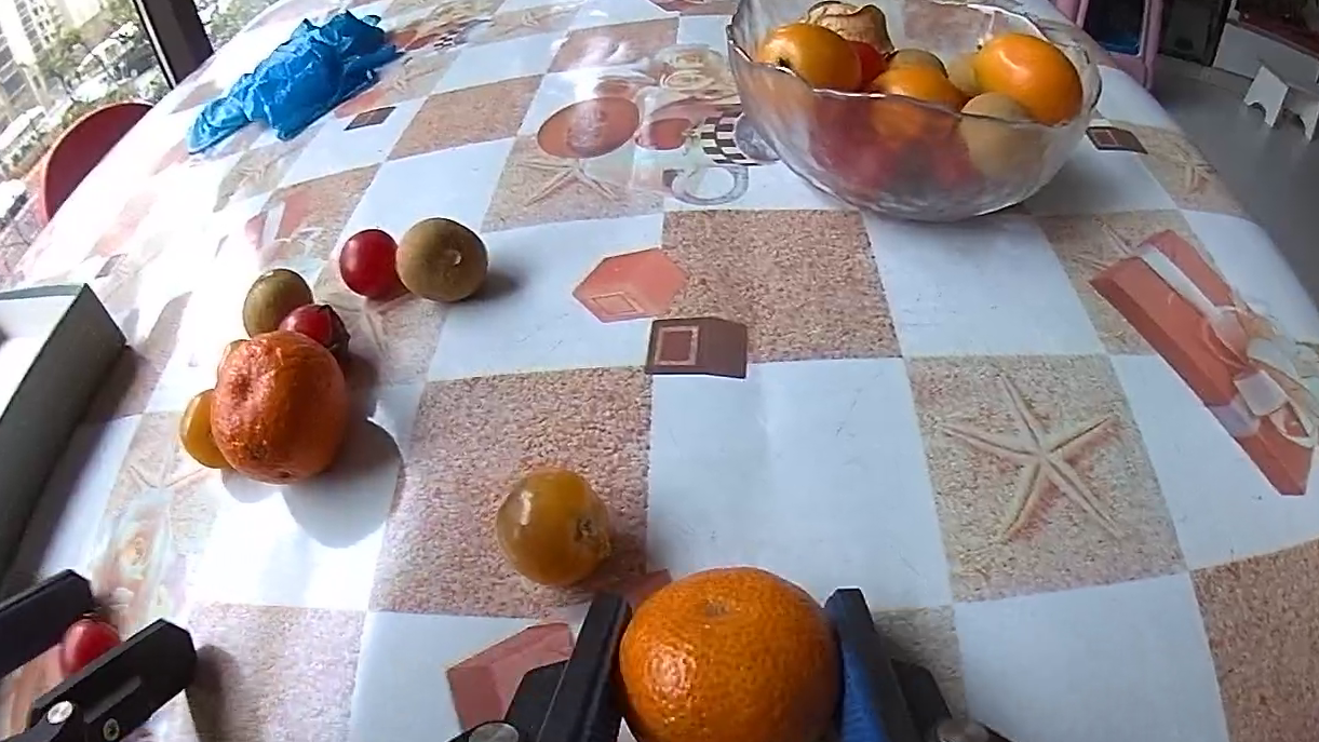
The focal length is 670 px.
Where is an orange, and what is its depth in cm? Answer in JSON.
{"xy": [730, 680], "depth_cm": 9.4}
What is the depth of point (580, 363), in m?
0.169
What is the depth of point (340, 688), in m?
0.121
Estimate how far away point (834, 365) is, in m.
0.165
